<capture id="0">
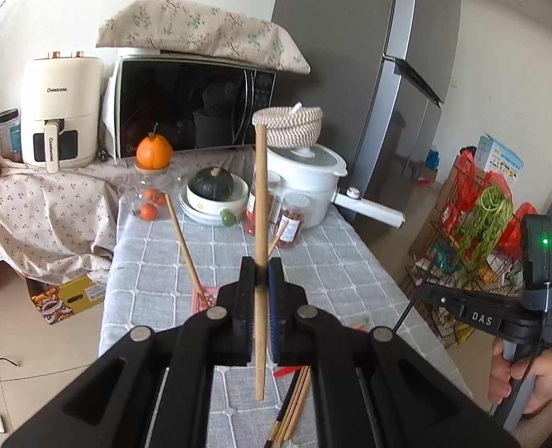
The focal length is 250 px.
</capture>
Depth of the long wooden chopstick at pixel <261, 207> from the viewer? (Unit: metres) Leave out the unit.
0.127
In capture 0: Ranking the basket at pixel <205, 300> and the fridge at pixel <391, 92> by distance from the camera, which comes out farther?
fridge
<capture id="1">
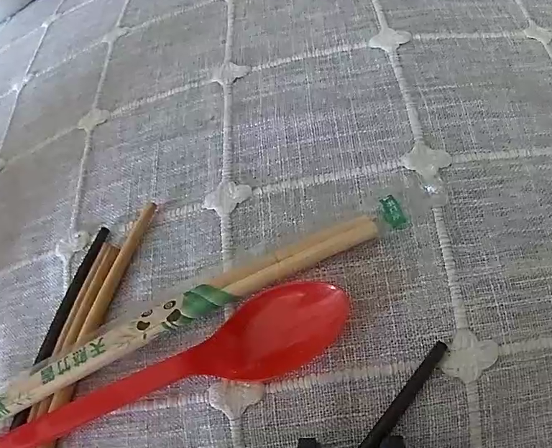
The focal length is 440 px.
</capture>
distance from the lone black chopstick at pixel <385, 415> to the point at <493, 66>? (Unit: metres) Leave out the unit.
0.146
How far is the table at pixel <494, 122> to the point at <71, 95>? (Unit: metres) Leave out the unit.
0.211
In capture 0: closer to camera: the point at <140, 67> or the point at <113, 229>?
point at <140, 67>
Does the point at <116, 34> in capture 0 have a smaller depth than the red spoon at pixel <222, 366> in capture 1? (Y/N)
N
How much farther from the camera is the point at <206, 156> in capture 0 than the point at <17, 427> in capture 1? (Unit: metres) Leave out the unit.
0.533
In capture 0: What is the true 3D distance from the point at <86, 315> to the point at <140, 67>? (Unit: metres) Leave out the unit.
0.703
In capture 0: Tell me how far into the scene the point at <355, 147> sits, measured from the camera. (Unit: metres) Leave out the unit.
0.711
